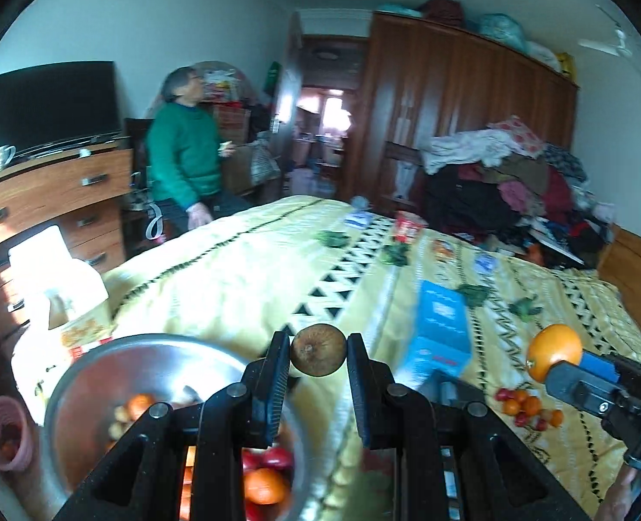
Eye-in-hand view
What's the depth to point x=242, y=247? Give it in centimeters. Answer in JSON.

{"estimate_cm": 71.3}

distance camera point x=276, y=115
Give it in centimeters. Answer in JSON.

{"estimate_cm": 200.0}

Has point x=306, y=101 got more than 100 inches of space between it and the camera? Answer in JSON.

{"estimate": true}

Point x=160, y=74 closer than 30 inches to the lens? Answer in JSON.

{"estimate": false}

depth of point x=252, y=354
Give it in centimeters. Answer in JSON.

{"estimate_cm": 38.6}

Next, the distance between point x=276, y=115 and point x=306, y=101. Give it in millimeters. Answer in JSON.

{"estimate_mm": 3136}

